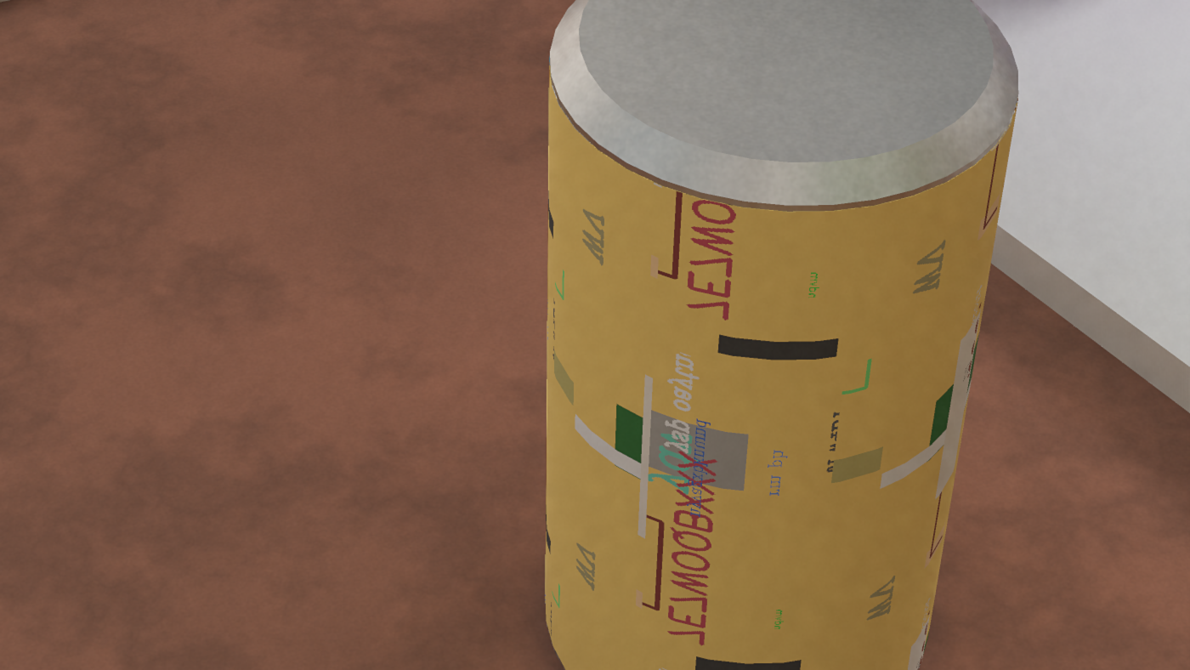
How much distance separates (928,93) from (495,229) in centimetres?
18.4

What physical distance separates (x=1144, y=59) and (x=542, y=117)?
0.14m

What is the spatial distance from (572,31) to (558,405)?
0.200ft

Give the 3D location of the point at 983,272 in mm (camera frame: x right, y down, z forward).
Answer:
(56, -9, 338)

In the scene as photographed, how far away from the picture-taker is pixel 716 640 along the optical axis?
1.191 ft

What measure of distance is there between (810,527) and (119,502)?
144 mm

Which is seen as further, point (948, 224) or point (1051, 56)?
point (1051, 56)

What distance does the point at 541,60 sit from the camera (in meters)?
0.54

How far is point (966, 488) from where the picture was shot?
0.43 metres

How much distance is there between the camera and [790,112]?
1.033ft

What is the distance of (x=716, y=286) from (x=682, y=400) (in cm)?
2.3

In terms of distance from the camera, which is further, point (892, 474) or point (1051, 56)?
point (1051, 56)

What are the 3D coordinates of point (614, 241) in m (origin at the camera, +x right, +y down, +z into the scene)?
(0.003, -0.013, 0.323)

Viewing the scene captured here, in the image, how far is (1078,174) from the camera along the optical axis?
491mm

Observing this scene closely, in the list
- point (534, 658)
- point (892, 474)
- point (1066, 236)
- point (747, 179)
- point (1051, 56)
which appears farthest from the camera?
point (1051, 56)

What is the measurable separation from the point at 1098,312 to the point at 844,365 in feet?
0.50

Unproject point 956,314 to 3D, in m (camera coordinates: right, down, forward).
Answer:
(0.051, -0.003, 0.334)

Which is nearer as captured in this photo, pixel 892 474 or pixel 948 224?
pixel 948 224

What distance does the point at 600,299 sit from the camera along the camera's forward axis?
332 millimetres

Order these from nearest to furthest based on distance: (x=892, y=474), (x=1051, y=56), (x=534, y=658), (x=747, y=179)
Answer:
(x=747, y=179), (x=892, y=474), (x=534, y=658), (x=1051, y=56)

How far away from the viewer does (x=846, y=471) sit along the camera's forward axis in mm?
340

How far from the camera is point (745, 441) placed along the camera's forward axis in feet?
1.10

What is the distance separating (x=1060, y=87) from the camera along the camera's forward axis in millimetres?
515
